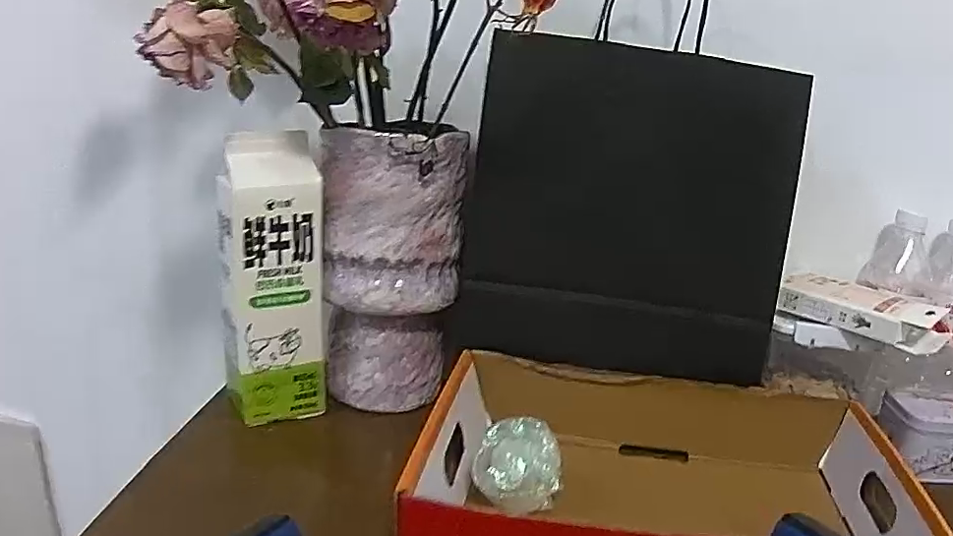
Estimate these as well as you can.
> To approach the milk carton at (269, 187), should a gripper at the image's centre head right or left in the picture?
Left.
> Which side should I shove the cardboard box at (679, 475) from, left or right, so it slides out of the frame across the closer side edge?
Left.
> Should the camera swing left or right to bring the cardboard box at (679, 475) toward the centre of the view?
Right.
